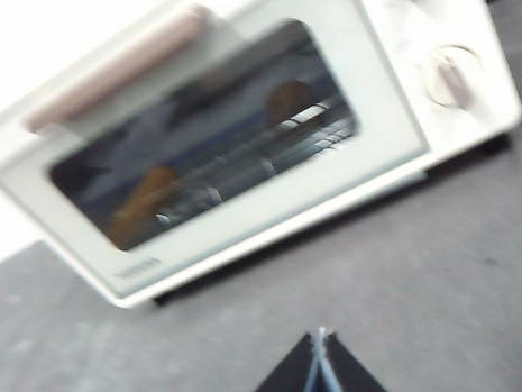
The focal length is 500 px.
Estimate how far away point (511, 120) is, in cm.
34.4
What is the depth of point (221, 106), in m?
0.34
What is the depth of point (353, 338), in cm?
31.2
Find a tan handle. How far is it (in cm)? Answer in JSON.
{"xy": [185, 26], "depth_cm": 28.4}
